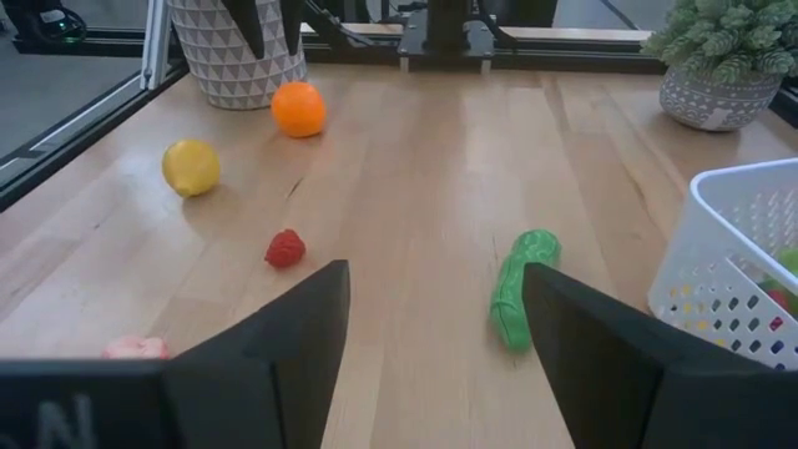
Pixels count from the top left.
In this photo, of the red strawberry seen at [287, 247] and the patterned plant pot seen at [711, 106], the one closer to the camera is the red strawberry.
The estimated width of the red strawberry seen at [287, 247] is 2.7 cm.
